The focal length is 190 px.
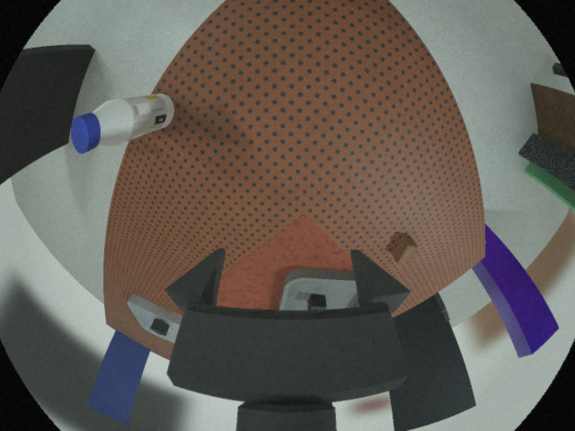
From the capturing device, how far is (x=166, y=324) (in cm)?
49.1

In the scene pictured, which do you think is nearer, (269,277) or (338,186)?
(338,186)

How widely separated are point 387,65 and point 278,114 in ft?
0.431

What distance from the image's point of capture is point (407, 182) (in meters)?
0.213

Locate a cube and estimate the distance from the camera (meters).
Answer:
[160,327], 0.461 meters

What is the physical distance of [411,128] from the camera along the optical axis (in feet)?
0.578

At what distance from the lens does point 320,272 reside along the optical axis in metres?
0.295

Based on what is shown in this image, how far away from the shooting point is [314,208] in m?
0.240

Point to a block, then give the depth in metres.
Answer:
(316, 302), 0.320 metres

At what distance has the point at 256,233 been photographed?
265 mm

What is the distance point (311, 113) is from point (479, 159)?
4.692ft

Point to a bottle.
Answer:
(121,121)

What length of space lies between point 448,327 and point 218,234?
6.251ft

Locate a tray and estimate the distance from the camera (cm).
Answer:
(331, 291), 32.9 cm

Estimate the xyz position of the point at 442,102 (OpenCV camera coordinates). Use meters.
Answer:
(0.185, -0.134, 0.152)

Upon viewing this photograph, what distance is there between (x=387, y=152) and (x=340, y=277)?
19.8cm

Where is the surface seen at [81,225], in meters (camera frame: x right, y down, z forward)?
(-2.241, 0.112, 1.254)

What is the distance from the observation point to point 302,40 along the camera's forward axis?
0.442 feet

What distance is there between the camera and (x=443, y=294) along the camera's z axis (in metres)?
1.648

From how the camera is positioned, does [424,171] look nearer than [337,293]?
Yes

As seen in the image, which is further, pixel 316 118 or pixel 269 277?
pixel 269 277
